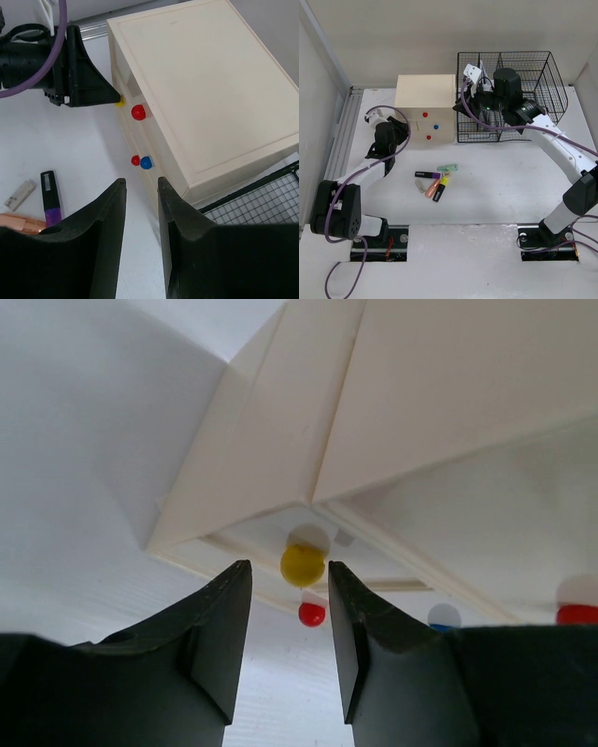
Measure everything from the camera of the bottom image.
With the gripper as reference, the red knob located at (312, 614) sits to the right.
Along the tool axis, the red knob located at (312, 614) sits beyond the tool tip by 1.2 inches.
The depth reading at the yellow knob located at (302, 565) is 5.9 inches.
